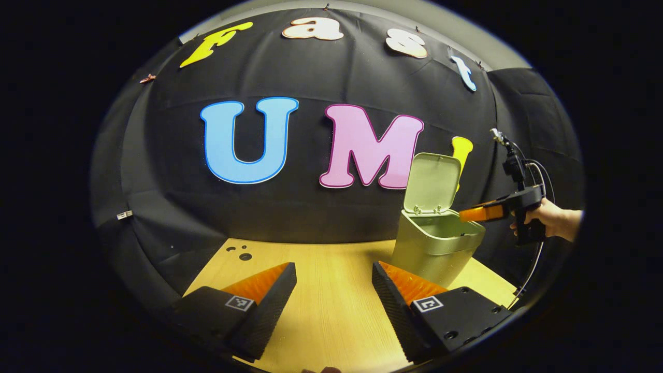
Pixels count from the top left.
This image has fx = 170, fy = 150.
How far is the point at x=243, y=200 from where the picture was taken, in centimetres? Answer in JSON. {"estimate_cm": 52.2}
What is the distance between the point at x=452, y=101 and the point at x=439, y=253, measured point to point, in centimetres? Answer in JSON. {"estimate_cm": 68.0}
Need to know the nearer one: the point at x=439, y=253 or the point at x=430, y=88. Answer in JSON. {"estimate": "point at x=439, y=253"}
